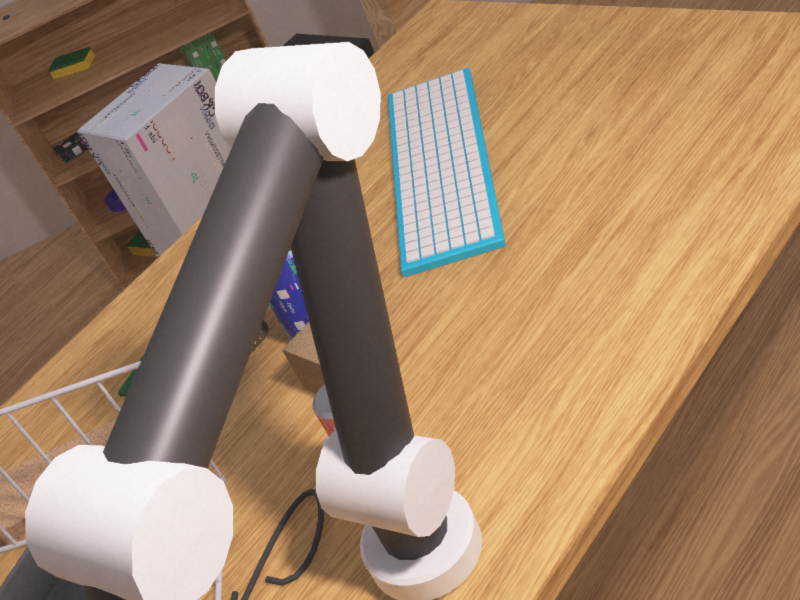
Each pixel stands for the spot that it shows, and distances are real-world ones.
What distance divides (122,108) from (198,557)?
1.96 meters

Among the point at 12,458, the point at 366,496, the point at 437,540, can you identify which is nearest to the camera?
the point at 366,496

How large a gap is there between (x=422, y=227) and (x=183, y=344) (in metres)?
0.71

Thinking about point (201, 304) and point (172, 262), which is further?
point (172, 262)

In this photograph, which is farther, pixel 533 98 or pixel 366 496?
pixel 533 98

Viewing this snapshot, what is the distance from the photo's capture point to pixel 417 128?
5.004 feet

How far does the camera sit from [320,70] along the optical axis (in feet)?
2.42

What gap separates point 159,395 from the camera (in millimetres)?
650

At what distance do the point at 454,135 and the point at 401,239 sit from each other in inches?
8.35

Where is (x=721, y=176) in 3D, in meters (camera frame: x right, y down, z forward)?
(0.373, -0.143, 1.248)

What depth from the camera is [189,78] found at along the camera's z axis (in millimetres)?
2423

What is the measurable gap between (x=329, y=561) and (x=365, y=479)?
0.577 feet

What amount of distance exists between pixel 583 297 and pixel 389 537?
0.38 m

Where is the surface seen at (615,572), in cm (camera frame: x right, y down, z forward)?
(37.8, 47.8, 188.7)

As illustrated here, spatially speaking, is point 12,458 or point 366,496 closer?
point 366,496

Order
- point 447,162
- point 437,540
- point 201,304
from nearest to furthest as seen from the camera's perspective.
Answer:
point 201,304 → point 437,540 → point 447,162

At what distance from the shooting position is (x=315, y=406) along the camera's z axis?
994 millimetres

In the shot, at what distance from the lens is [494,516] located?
1.00 m

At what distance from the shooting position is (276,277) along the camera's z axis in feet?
2.36

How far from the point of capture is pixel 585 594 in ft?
6.15

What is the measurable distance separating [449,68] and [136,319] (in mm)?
614

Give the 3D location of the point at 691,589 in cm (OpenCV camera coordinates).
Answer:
(49.2, 48.8, 181.4)

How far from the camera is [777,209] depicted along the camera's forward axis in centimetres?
117.5
